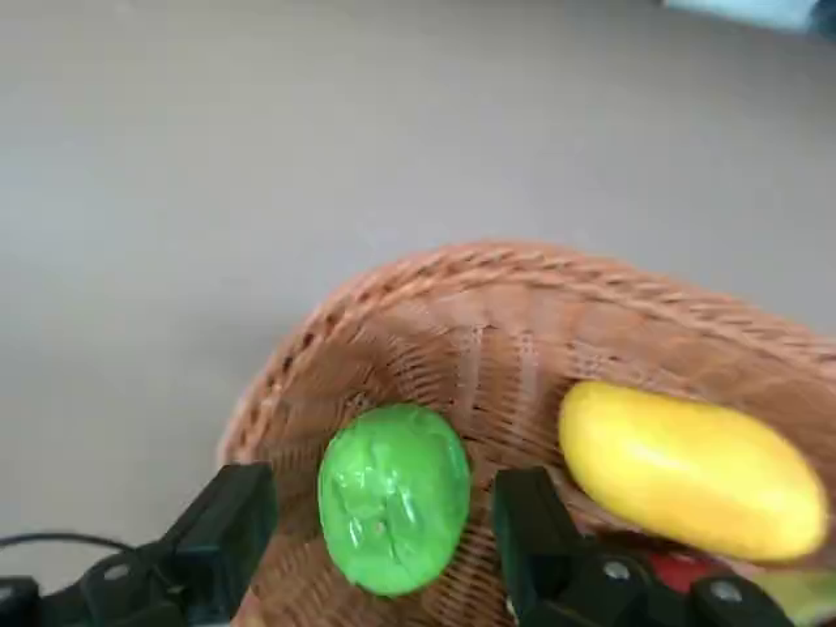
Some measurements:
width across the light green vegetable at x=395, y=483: 63 mm
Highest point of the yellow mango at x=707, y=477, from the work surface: 71 mm
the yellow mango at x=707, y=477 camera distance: 208 mm
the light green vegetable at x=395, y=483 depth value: 204 mm
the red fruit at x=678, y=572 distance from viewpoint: 211 mm
